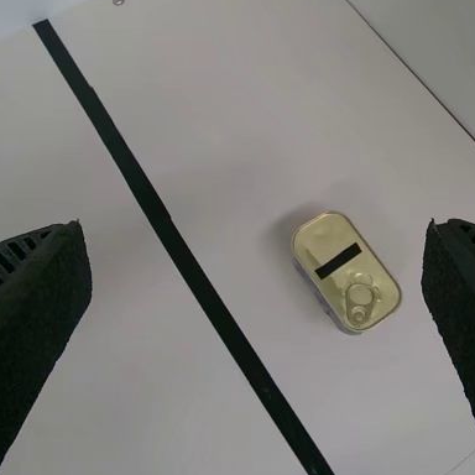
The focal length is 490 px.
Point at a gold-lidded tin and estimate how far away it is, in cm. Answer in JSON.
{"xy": [358, 293], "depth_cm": 39.3}
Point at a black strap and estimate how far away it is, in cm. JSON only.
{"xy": [151, 204], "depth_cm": 46.7}
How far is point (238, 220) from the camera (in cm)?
46.3
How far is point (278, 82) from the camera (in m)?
0.525
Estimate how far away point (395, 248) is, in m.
0.457
